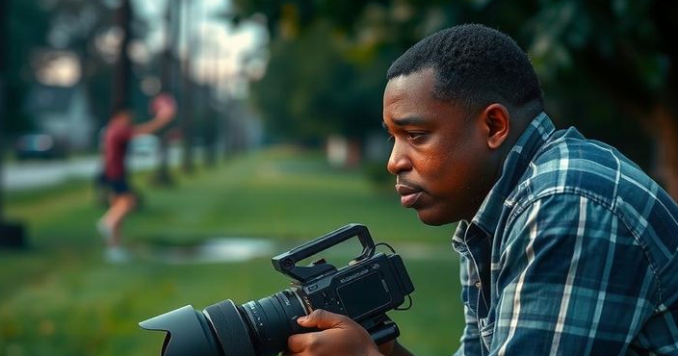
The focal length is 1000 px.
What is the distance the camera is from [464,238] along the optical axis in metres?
2.21

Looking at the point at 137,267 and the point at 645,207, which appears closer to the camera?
the point at 645,207

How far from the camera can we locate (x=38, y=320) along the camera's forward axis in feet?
25.4

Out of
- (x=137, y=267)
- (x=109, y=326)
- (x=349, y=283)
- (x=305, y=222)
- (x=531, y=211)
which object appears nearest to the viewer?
(x=531, y=211)

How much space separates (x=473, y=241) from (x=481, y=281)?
0.11 metres

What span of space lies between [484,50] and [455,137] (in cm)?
19

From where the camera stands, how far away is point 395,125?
7.00 feet

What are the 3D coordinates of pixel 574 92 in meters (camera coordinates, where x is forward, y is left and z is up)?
(14.98, -3.49, 1.26)

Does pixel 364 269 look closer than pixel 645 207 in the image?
No

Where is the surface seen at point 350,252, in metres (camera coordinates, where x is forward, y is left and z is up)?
(12.85, -0.14, -0.96)

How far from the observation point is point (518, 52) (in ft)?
6.98

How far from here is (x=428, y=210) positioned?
2166mm

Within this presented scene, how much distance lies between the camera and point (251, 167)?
51.1 metres

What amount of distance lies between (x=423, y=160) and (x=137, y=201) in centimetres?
1829

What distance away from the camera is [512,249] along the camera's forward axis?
75.8 inches

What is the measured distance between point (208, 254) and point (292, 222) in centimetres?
485

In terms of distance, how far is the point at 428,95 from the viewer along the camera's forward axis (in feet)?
6.82

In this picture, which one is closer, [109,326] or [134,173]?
[109,326]

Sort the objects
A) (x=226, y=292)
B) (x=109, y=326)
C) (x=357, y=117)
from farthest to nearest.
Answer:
1. (x=357, y=117)
2. (x=226, y=292)
3. (x=109, y=326)

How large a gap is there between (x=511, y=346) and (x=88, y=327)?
623 cm

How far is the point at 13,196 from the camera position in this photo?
2325cm

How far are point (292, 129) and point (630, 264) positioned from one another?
192 ft

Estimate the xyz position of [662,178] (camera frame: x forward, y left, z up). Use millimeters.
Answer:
(17811, -5689, -12)
